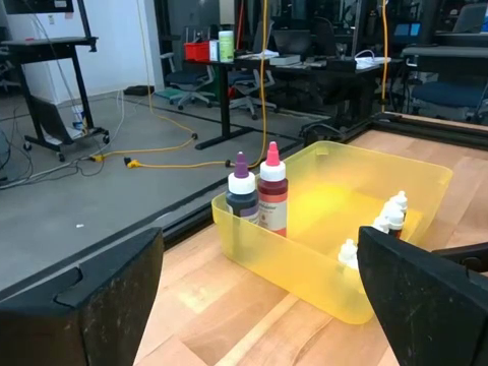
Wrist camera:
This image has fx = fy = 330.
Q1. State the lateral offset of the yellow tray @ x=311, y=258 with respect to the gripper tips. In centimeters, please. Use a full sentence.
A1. Relative to the jaws, the side-to-side position of the yellow tray @ x=311, y=258 is 5.9 centimeters right.

